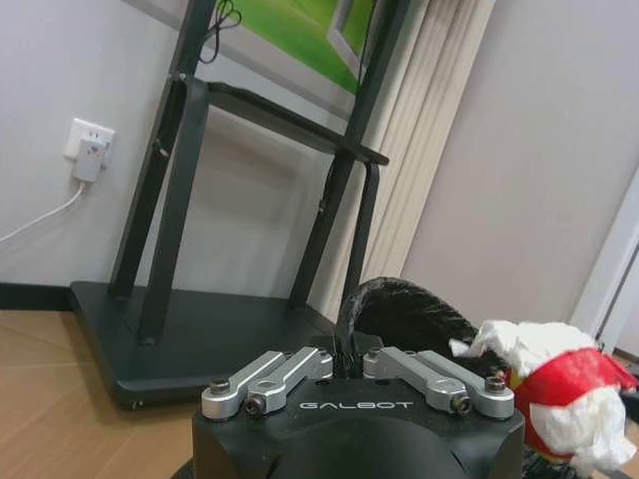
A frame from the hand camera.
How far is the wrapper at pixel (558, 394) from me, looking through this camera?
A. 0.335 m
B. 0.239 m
B
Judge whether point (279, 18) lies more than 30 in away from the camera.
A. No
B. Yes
B
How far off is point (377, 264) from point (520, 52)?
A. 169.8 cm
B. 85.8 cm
B
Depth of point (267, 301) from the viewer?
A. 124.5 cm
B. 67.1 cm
A
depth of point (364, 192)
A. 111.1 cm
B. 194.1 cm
A
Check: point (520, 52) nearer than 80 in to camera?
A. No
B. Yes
B
